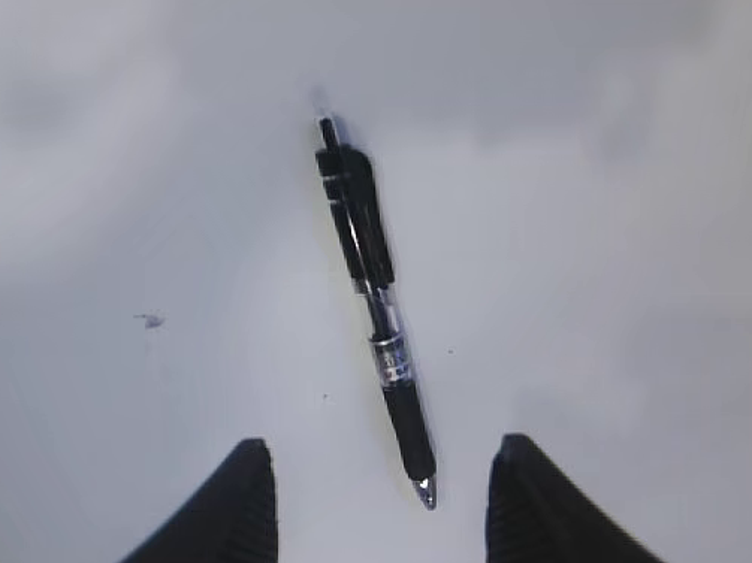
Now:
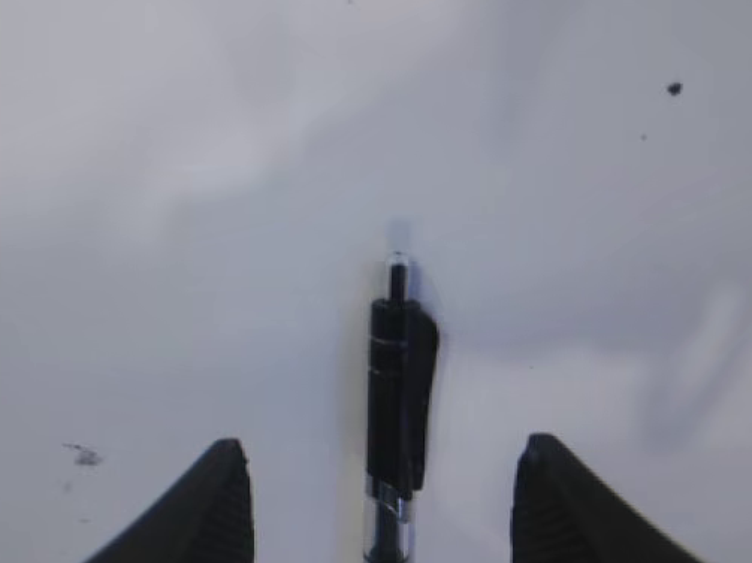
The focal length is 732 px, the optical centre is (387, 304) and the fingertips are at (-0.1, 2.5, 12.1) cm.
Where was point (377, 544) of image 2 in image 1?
[375, 326]
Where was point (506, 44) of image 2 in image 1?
out of view
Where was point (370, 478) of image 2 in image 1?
[354, 281]
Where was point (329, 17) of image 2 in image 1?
out of view
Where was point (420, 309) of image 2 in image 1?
[351, 148]
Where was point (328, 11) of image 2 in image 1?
out of view
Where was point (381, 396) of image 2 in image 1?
[343, 220]
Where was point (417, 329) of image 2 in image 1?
[353, 162]
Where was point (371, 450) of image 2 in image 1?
[349, 261]
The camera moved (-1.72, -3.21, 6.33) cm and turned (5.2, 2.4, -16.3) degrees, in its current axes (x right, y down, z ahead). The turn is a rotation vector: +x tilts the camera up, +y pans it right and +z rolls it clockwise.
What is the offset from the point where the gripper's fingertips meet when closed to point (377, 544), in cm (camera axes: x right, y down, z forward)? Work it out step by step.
Match in image 1: (375, 326)
Lens distortion: small
Corrected for the turn = (375, 326) rotated by (-5.2, -2.4, 16.3) degrees = (329, 383)
Parallax in y = 383 - 544 = -161 px
Pixels from centre = 383 - 304 = 79 px
Depth = (focal length * move down - pixels from centre * move ahead) / parallax = (732 * (-3.21) - 79 * 6.33) / (-161) = (-2349.72 - 500.07) / (-161) = -2849.79 / (-161) = 17.7 cm
Right of the camera = (x - centre x) * depth / focal length = (377 - 387) * 17.7 / 732 = -0.2 cm
Down from the camera = (y - centre y) * depth / focal length = (544 - 304) * 17.7 / 732 = 5.8 cm
From the fingertips = (right, down, depth) - fingertips = (-0.2, 5.8, 17.7) - (-0.1, 2.5, 12.1) = (-0.1, 3.3, 5.6) cm
Between the fingers? no
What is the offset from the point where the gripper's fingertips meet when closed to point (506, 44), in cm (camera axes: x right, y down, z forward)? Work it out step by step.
Match in image 1: out of view, so can't triangulate
Depth ~ 16.0 cm
Right of the camera = (x - centre x) * depth / focal length = (506 - 387) * 16.0 / 732 = 2.6 cm
Down from the camera = (y - centre y) * depth / focal length = (44 - 304) * 16.0 / 732 = -5.7 cm
From the fingertips = (right, down, depth) - fingertips = (2.6, -5.7, 16.0) - (-0.1, 2.5, 12.1) = (2.7, -8.2, 3.9) cm
Between the fingers? no
